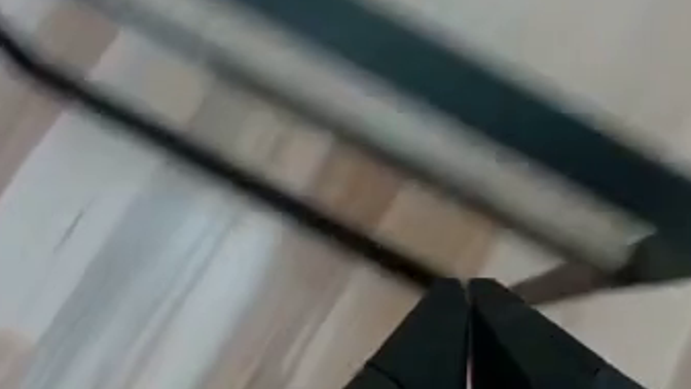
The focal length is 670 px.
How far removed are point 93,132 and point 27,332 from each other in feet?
0.258

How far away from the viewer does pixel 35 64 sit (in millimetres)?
276

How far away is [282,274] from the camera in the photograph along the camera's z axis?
0.261 meters

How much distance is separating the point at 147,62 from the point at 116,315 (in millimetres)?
101

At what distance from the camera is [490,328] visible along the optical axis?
0.279 feet

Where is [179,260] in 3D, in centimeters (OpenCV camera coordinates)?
(-6.3, 2.5, 26.2)

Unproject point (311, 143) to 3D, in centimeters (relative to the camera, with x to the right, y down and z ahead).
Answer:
(-1.3, -2.1, 27.2)

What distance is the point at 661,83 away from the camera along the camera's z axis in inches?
11.08

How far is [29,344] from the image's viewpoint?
25.4 centimetres

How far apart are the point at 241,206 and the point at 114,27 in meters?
0.092

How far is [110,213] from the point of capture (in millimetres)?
265

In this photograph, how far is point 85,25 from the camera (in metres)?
0.281

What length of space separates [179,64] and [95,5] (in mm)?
43

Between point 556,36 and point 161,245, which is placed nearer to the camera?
point 161,245

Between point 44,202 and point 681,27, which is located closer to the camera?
point 44,202

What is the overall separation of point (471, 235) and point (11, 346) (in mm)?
178

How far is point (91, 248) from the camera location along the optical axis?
262 millimetres

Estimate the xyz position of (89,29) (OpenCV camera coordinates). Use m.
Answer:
(-0.103, -0.067, 0.280)

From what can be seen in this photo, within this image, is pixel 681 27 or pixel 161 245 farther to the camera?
pixel 681 27

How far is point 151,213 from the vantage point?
26.5 centimetres

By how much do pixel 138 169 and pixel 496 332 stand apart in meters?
0.212
